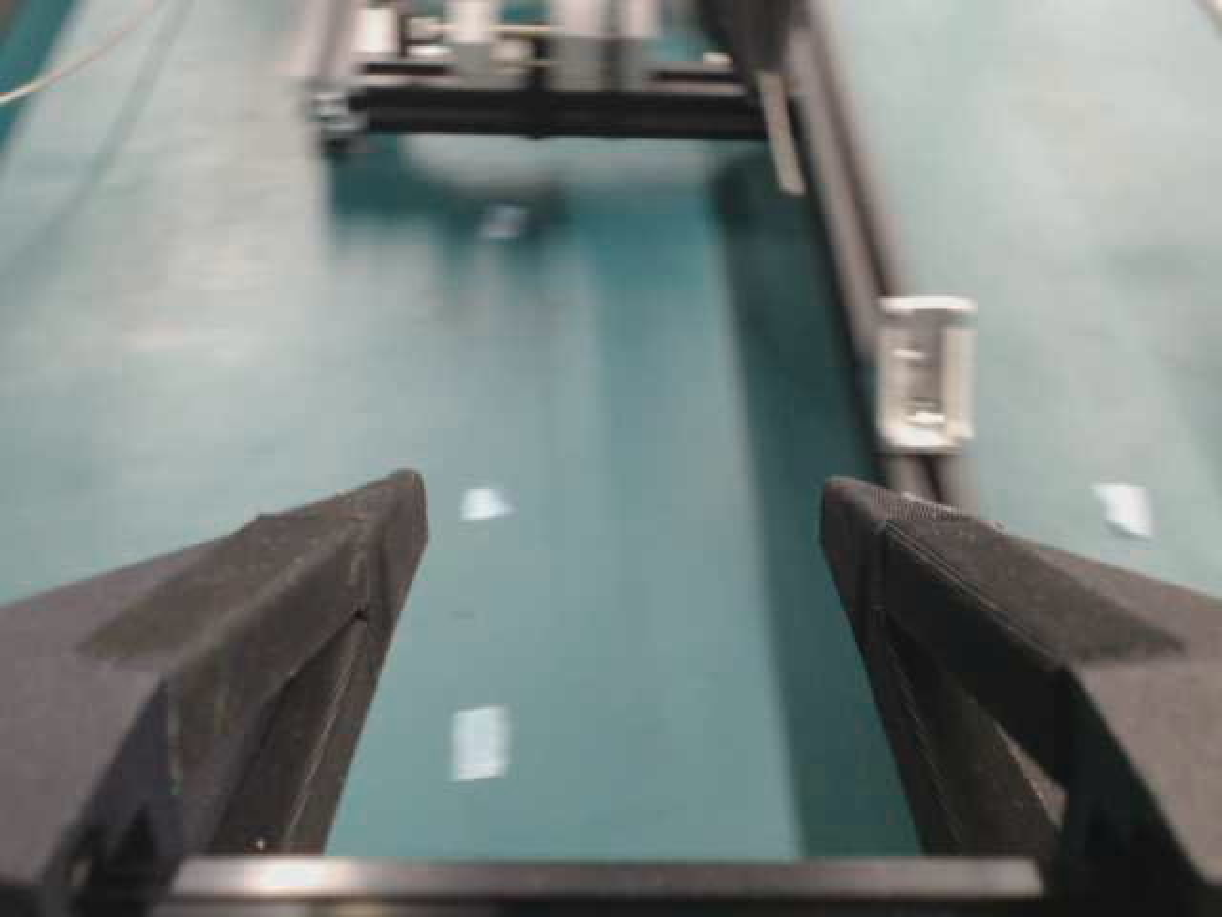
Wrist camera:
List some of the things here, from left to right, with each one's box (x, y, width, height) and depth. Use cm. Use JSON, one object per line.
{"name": "silver metal bracket", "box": [313, 90, 52, 49], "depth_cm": 41.6}
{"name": "white tape piece", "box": [451, 705, 59, 76], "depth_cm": 28.3}
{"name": "white tape piece", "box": [460, 487, 54, 35], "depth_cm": 33.2}
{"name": "silver metal bracket", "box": [876, 296, 100, 157], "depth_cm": 30.6}
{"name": "white tape piece", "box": [1094, 483, 59, 56], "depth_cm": 34.0}

